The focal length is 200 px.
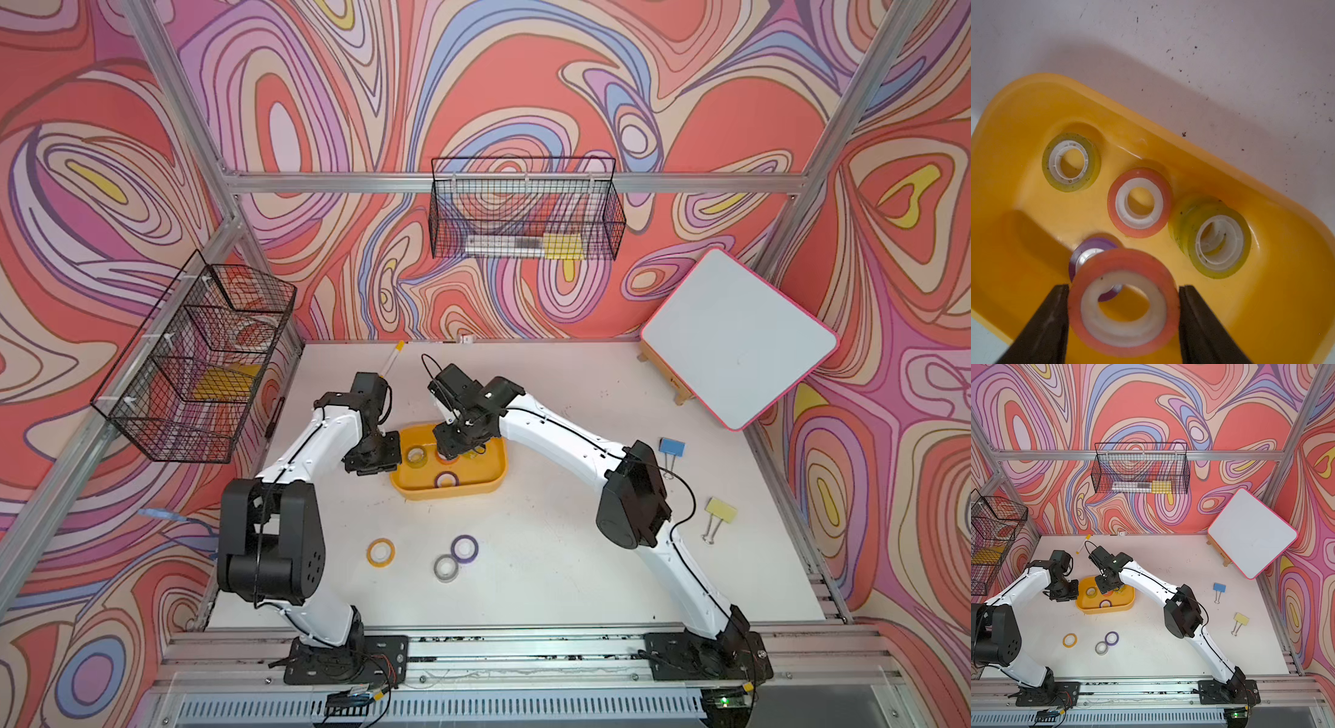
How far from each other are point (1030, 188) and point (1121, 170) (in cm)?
9.1

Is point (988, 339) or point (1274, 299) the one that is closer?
point (1274, 299)

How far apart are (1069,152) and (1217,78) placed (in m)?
0.146

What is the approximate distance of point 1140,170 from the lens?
17.1 centimetres

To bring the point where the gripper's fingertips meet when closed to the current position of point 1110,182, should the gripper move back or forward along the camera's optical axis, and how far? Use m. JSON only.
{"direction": "forward", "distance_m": 0.092}

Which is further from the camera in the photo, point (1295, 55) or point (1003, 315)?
point (1295, 55)

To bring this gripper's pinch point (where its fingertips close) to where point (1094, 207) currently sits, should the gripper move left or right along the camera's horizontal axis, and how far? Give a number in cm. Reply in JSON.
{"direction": "left", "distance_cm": 4.5}

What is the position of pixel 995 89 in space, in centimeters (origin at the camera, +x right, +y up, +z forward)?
(-15.6, 8.6, 18.4)

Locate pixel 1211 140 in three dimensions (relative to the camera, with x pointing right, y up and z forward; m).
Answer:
(0.049, 0.034, 0.186)

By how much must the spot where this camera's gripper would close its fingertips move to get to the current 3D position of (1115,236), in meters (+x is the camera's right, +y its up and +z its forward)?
(-0.025, 0.003, 0.093)

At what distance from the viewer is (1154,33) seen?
0.184 m

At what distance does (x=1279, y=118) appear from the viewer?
0.186 metres

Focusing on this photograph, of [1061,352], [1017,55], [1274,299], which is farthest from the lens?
[1017,55]

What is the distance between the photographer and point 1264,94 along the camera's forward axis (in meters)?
0.185

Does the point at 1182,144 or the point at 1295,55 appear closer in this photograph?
the point at 1182,144

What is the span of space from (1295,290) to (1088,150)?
177 mm

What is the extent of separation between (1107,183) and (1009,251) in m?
0.114

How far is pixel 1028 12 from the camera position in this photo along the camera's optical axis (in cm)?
18.3

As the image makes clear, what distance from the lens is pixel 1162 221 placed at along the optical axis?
6.60 inches

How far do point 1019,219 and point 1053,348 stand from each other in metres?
0.152

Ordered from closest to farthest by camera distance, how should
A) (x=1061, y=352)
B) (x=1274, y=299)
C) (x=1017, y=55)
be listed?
(x=1061, y=352)
(x=1274, y=299)
(x=1017, y=55)

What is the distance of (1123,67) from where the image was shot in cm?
18.4

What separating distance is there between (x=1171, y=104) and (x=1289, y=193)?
0.122m

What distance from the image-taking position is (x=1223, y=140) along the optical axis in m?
0.186

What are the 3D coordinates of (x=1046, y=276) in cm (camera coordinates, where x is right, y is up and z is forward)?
(-10.2, -8.4, 18.3)

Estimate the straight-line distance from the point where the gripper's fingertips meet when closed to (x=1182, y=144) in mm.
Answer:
81

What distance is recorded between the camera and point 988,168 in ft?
0.484
